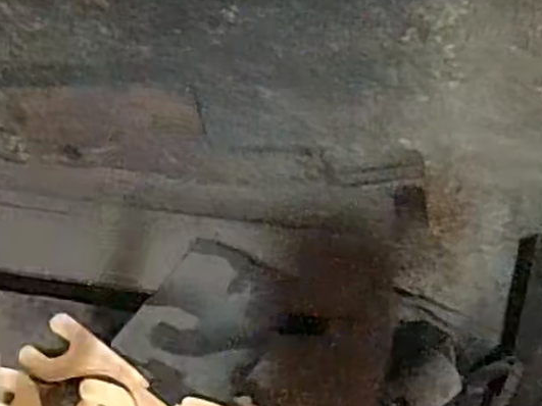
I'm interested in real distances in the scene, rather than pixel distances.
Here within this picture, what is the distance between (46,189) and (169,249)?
238 mm

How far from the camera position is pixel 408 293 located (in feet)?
5.11

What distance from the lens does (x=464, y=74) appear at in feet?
3.93

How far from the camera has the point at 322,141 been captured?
51.57 inches

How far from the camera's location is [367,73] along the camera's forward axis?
1212 mm

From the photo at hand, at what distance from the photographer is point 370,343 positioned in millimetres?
1453

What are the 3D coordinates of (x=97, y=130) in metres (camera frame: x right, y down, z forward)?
(-0.292, -0.126, 1.318)

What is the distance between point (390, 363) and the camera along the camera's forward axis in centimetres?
151.7

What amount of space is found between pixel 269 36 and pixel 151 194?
0.34 m

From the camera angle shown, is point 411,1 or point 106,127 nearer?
point 411,1

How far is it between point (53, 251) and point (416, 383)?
0.75 m

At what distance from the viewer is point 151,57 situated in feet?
4.11

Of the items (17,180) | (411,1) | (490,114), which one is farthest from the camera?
(17,180)

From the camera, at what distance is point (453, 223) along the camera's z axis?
142.5 centimetres

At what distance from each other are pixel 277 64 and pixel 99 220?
0.41 m

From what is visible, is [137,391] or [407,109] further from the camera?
[407,109]

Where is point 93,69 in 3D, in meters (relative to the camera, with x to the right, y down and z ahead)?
(-0.293, -0.223, 1.288)

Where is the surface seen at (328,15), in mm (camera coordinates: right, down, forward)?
(89, -289, 1148)

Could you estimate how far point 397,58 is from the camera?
118.5 cm

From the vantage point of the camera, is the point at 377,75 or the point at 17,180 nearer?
the point at 377,75

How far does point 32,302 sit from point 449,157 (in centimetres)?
72.0

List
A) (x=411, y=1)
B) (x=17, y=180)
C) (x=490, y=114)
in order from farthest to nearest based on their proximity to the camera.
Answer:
(x=17, y=180), (x=490, y=114), (x=411, y=1)

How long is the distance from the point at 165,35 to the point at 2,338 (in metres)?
0.52
